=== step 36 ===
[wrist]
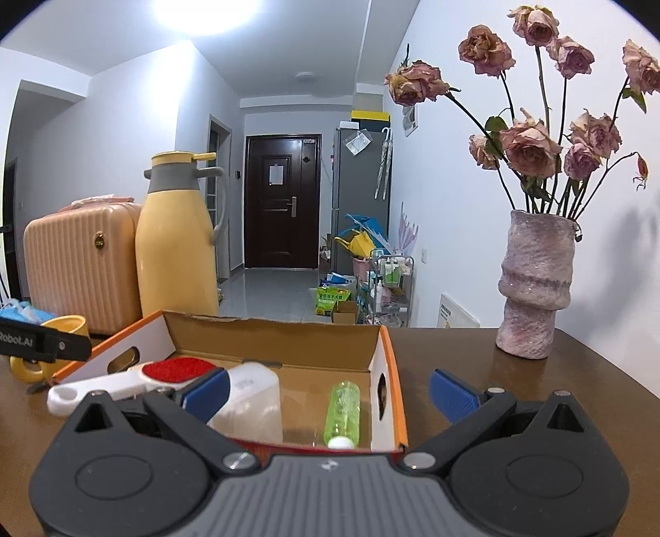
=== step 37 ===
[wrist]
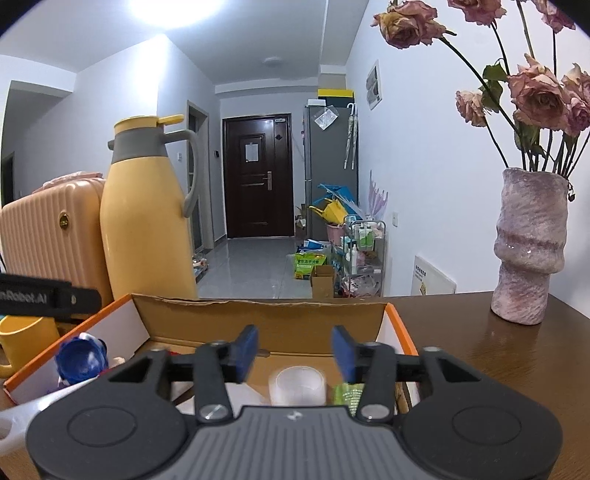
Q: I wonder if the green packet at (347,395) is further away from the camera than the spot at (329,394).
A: no
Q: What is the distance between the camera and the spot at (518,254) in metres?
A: 0.309 m
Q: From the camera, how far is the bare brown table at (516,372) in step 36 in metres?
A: 0.403 m
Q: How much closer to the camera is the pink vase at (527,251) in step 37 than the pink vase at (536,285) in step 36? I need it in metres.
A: 0.106 m
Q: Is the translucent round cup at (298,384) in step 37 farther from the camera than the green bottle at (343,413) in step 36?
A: no
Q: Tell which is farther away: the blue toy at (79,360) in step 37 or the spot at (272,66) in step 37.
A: the spot at (272,66) in step 37
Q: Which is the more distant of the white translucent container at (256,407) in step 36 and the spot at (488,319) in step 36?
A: the spot at (488,319) in step 36
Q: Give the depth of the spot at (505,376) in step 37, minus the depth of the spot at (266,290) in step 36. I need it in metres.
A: -3.476 m
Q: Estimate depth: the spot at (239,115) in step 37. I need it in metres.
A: 4.075 m
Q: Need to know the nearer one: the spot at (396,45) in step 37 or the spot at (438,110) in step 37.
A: the spot at (396,45) in step 37
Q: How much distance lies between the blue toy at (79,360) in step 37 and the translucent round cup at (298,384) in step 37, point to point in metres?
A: 0.218 m
